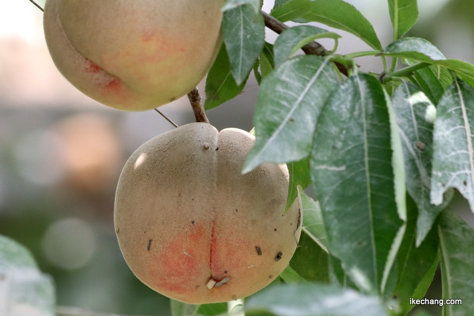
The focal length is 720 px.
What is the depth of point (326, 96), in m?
0.274
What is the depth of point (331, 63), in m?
0.286
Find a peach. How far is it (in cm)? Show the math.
Pixel: (204, 215)
Opposite edges: (126, 165), (284, 267)
Apparent size = √((284 − 126)² + (267 − 165)²) = 188 px
Actual size ≈ 8.3 cm
Distance from the camera = focal length × actual size / apparent size = 720 × 8.3 / 188 = 31.8 cm
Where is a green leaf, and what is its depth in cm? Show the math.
Pixel: (356, 179)
Opposite edges: (351, 78), (365, 291)
Apparent size = √((365 − 351)² + (291 − 78)²) = 213 px
Actual size ≈ 7.5 cm
Distance from the camera = focal length × actual size / apparent size = 720 × 7.5 / 213 = 25.4 cm
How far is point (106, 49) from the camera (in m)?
0.275
